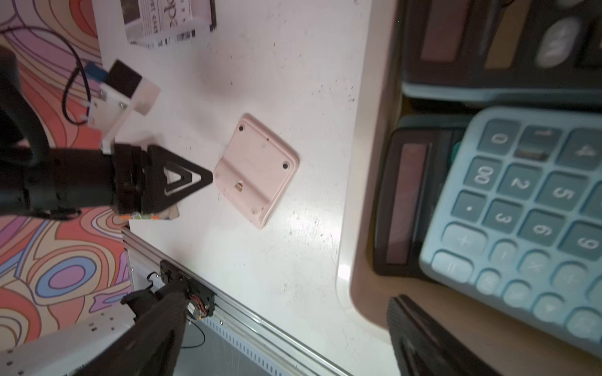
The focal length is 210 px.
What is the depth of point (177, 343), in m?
0.089
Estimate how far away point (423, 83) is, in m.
0.114
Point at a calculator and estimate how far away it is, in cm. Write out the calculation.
Position in the image: (513, 244)
Opposite edges: (510, 107), (510, 315)
Size in the image = 315 - 107 = 208 px
True size: about 12.2 cm
Distance = focal length * true size / size in the image = 210 * 12.2 / 208 = 12.3 cm
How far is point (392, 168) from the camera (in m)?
0.160
